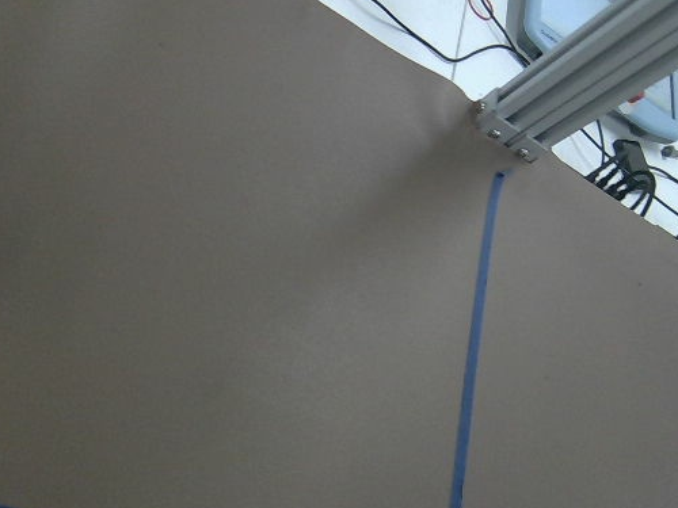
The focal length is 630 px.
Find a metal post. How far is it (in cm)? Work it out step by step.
Location: (606, 49)
Opposite edges: (609, 7), (654, 81)
Size in pixels = sqrt((654 - 609)^2 + (81 - 7)^2) = 87 px
Actual size: about 6.1 cm
Distance from the camera = focal length * actual size / size in pixels = 630 * 6.1 / 87 = 44.2 cm
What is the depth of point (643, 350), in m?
0.558
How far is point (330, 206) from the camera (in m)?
0.428
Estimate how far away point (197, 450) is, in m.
0.330
